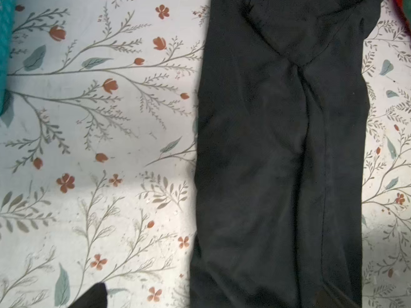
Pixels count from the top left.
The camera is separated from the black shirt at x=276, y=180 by 23.4 centimeters.
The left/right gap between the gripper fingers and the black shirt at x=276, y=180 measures 7.6 centimeters right.
